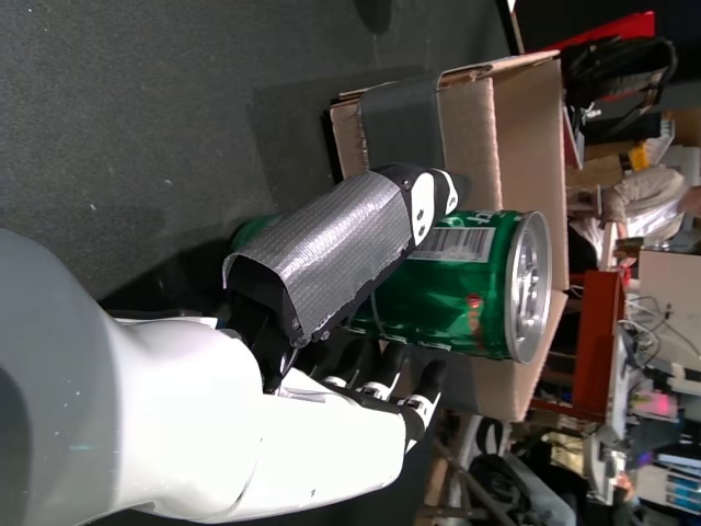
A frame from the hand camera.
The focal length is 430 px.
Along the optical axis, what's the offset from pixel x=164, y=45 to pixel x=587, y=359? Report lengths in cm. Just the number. 97.2
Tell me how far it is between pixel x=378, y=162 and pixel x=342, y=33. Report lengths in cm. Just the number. 9.1
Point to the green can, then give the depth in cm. x=461, y=286, 14.0 centimeters
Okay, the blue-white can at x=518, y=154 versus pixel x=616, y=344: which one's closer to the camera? No blue-white can in this image.
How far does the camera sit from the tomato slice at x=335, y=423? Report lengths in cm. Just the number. No tomato slice visible.
